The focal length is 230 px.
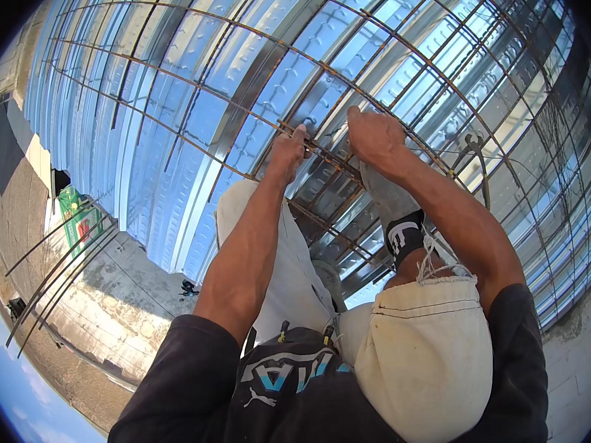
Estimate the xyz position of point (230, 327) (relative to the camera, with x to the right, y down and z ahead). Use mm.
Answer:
(-73, 117, 226)

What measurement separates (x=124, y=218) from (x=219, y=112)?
0.677 metres

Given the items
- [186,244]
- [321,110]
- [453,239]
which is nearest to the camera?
[453,239]

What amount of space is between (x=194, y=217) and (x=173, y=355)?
555 mm

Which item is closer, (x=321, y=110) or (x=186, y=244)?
(x=321, y=110)

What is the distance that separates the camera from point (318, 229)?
599 mm

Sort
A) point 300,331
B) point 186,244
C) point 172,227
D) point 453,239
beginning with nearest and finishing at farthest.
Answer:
point 453,239, point 300,331, point 172,227, point 186,244

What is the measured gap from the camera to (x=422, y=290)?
0.438ft

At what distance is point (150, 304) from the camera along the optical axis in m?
4.398

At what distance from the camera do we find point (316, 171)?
53.6 cm

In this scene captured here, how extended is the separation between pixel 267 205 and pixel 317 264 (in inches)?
13.94

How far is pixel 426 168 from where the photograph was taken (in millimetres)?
271

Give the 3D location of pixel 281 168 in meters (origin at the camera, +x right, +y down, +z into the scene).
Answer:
(-0.024, -0.091, 0.382)

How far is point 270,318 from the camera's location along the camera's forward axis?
0.394 meters

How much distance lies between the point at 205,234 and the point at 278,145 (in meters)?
0.467

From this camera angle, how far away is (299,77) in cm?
43.1

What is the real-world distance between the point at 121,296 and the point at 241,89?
6080mm

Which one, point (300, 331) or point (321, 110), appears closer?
point (300, 331)

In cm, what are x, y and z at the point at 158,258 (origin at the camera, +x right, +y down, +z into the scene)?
(-55.2, 14.2, 78.5)

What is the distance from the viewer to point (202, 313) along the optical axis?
227 millimetres

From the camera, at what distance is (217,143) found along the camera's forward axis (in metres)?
0.518

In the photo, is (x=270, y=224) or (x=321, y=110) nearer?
(x=270, y=224)

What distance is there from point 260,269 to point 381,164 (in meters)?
0.227
